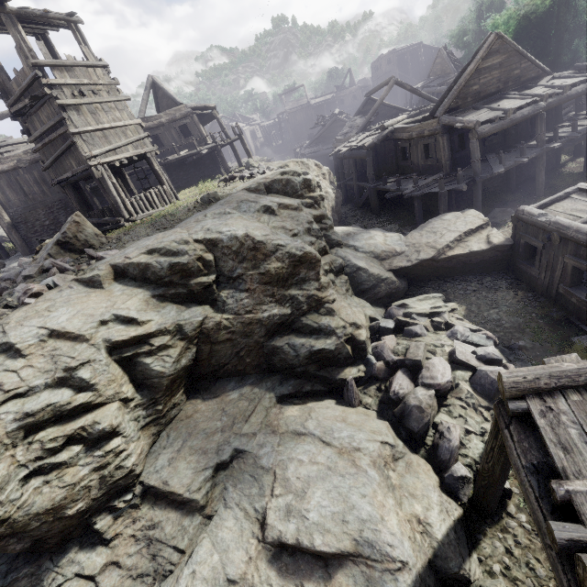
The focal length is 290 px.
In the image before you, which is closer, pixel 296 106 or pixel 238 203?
pixel 238 203

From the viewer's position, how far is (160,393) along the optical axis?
7.16 metres

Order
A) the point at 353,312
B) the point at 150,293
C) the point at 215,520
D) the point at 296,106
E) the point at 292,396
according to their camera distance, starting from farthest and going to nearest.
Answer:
1. the point at 296,106
2. the point at 353,312
3. the point at 292,396
4. the point at 150,293
5. the point at 215,520

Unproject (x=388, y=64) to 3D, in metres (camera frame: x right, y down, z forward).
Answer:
(18.11, -43.66, 56.00)

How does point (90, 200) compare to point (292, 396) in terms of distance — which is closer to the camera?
point (292, 396)

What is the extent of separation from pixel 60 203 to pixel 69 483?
69.1 feet

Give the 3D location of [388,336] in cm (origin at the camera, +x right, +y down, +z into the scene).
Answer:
(333, 150, 1030)

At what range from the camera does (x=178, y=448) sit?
7223mm

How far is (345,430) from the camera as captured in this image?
298 inches

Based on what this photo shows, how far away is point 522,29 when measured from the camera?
24766 millimetres

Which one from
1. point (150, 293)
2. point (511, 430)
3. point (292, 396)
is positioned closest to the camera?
point (511, 430)

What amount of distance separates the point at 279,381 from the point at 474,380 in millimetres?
5659

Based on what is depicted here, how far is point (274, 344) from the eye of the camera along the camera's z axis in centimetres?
895

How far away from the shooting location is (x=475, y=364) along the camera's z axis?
8.72 m

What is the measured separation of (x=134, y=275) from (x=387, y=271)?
10010 mm

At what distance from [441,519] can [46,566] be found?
793 centimetres

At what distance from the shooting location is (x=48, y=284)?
24.3 ft

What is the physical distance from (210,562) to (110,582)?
6.64 feet

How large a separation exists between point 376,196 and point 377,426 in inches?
721

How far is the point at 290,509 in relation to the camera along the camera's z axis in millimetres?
6160

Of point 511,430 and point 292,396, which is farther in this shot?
point 292,396

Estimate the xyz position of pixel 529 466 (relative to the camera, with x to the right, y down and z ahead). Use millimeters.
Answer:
(2915, 2134, 3623)

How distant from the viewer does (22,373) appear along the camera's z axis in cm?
575
